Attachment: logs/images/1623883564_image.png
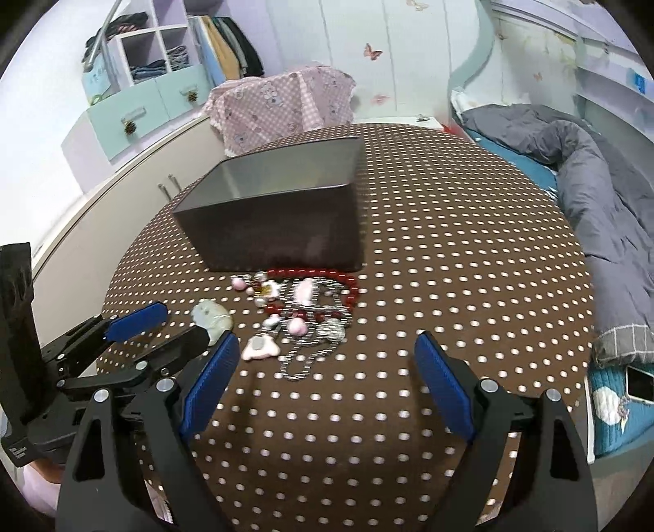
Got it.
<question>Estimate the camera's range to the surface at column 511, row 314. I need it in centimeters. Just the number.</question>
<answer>13.0</answer>
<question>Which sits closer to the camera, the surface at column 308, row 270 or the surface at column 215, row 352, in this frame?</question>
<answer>surface at column 215, row 352</answer>
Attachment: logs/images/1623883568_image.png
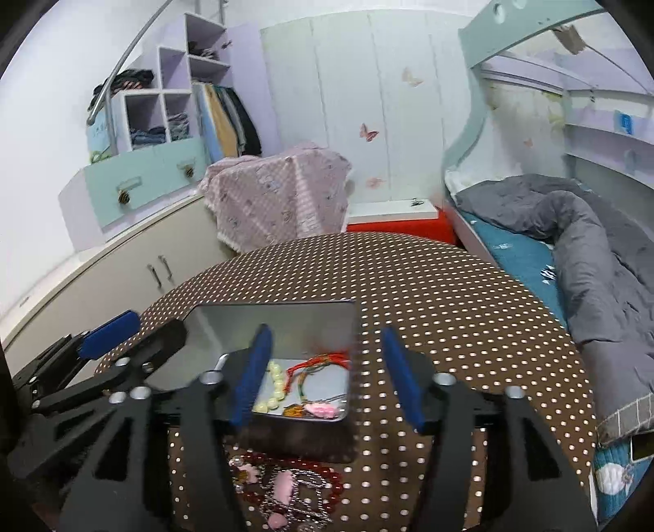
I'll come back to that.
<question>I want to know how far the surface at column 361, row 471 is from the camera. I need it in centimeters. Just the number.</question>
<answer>12.1</answer>
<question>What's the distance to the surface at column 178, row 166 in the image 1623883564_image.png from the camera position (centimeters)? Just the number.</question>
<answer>82.0</answer>
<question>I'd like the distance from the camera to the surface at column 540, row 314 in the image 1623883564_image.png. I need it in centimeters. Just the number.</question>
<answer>12.3</answer>
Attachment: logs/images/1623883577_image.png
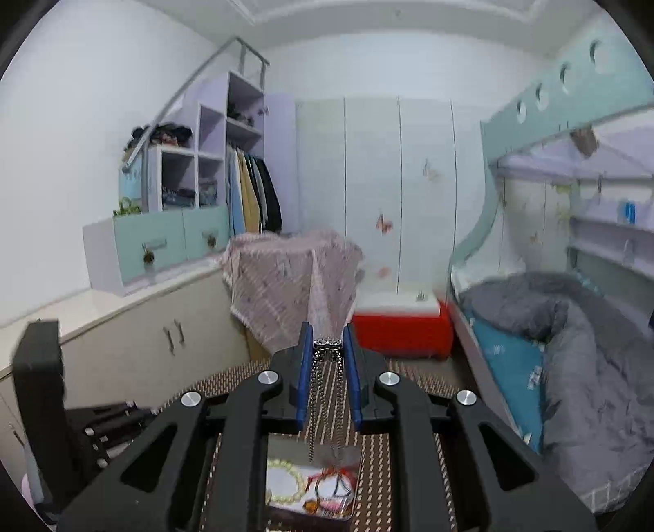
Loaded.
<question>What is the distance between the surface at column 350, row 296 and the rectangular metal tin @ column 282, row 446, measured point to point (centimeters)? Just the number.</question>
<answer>132.3</answer>
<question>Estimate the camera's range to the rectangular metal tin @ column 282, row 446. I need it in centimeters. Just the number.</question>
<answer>24.4</answer>
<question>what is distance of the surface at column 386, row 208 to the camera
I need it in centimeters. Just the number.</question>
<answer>167.9</answer>
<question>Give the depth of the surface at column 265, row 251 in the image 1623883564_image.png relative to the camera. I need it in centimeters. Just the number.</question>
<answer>18.2</answer>
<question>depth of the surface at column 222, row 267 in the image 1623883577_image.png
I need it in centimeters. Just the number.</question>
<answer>117.2</answer>
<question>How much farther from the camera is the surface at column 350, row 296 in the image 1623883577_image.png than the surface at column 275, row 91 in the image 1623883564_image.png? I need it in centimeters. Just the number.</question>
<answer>66.8</answer>
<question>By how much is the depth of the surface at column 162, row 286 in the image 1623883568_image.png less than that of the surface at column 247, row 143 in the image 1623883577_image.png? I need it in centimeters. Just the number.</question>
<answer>88.2</answer>
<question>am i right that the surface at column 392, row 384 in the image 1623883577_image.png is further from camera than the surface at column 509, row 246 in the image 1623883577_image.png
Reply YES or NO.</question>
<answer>NO</answer>
